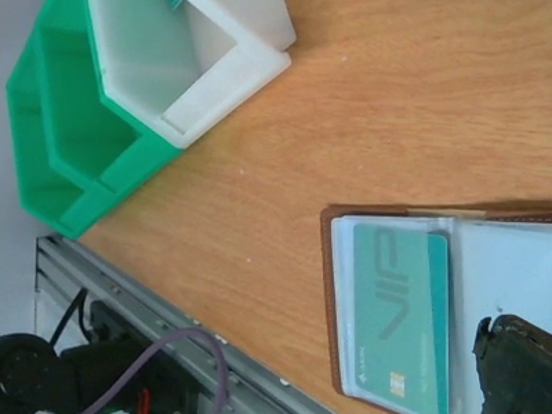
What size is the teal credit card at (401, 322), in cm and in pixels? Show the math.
Real span ≈ 8.7 cm
Edges: (400, 230), (403, 411)
Apparent span = √((403 − 400)² + (411 − 230)²) = 181 px
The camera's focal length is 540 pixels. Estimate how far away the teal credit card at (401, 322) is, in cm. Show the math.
Depth = focal length × real span ÷ apparent span = 540 × 8.7 ÷ 181 = 26.0 cm
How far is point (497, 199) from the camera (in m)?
0.23
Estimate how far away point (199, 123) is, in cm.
35.7
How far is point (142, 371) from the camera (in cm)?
46.8
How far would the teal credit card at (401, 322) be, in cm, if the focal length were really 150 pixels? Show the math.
Depth = focal length × real span ÷ apparent span = 150 × 8.7 ÷ 181 = 7.2 cm
